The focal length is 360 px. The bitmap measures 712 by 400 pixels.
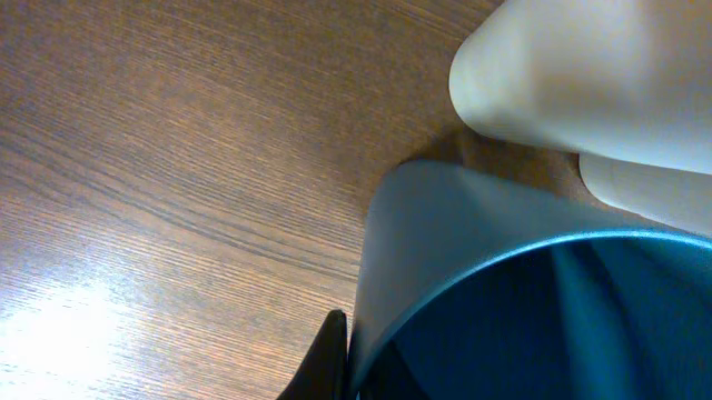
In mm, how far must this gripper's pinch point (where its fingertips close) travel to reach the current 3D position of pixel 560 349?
89

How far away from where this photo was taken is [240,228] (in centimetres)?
22.4

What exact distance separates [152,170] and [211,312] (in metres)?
0.097

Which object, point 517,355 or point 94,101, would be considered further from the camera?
point 94,101

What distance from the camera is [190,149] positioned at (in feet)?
0.702

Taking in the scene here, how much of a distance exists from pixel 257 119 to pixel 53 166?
0.123 m

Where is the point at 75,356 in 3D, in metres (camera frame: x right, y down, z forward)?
(-0.183, 0.101, 0.232)

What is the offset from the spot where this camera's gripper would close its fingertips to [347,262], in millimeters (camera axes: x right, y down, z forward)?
(-5, 6, 137)

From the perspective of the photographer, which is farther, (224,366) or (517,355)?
(224,366)

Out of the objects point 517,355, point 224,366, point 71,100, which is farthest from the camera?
point 224,366

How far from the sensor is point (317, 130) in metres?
0.217

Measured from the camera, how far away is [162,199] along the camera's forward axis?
21.8cm

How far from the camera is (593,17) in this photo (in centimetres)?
9.0

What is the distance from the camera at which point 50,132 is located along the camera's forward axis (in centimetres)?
20.7

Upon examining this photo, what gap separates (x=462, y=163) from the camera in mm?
226

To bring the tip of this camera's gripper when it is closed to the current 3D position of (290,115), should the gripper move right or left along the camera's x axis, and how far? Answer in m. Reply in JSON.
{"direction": "left", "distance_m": 0.039}

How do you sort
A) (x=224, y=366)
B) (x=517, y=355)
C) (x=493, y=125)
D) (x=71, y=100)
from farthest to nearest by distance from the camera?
1. (x=224, y=366)
2. (x=71, y=100)
3. (x=493, y=125)
4. (x=517, y=355)

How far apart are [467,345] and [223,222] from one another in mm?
157

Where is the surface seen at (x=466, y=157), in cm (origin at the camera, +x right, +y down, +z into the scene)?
(6.8, -2.7, 22.6)

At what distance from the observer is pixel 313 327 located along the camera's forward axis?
23.9 centimetres

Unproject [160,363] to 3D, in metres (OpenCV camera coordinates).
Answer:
(-0.130, 0.108, 0.236)

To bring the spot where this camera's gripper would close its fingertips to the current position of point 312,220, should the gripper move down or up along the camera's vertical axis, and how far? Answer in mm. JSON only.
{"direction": "up", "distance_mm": 21}

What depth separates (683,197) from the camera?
16.5cm

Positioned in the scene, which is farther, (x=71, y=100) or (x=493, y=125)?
(x=71, y=100)

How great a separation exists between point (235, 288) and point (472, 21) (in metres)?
0.219

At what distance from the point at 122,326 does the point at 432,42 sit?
0.262m

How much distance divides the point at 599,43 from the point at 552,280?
0.095 metres
